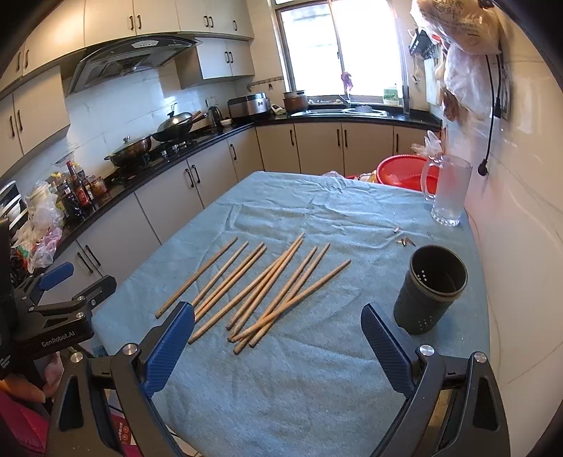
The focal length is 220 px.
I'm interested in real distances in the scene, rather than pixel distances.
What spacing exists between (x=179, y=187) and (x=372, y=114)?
55.55 inches

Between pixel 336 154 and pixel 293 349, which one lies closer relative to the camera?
pixel 293 349

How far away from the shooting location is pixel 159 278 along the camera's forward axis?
40.3 cm

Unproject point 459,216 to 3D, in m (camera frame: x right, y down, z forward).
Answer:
(0.422, -0.063, 0.365)

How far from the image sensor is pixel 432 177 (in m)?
0.749

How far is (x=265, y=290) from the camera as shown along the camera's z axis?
34.2 cm

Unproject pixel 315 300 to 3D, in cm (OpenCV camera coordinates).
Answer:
(5.9, 8.7, 31.7)

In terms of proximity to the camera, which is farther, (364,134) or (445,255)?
(364,134)

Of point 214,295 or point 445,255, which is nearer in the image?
point 445,255

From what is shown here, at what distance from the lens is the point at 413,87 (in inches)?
44.93

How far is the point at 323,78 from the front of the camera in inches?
63.03

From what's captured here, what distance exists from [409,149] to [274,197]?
3.870 ft

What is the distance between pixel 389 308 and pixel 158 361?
0.306 m

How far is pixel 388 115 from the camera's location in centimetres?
121.7

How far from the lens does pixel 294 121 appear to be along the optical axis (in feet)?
4.743

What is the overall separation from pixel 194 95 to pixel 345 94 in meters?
1.350

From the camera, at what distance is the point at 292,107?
5.471 ft
